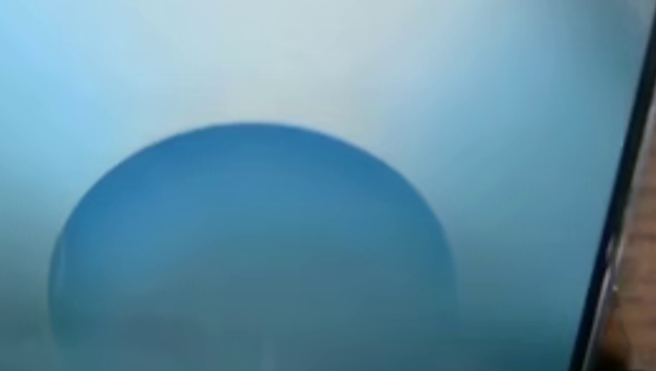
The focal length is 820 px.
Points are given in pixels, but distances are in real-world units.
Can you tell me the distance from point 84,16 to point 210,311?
0.033 meters

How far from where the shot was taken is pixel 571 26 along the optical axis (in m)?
0.074

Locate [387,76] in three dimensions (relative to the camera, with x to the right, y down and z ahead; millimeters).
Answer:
(5, -10, 74)

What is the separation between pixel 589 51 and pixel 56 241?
0.173 feet

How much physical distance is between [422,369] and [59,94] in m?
0.047

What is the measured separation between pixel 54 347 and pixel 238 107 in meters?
0.033

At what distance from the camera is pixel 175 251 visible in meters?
0.080

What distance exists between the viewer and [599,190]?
82 millimetres

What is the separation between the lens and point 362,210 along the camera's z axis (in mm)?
80

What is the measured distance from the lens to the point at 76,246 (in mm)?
79

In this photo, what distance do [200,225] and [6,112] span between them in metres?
0.021

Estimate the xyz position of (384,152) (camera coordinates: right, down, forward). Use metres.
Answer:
(0.005, -0.003, 0.078)

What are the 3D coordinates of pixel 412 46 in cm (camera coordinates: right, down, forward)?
(0.7, -1.2, 7.3)

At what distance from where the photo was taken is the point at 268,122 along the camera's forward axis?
0.246 ft

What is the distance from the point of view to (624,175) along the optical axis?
0.270 ft

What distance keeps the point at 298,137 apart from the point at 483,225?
0.021 m

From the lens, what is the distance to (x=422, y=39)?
7.3 centimetres

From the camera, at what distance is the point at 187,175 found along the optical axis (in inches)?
3.01
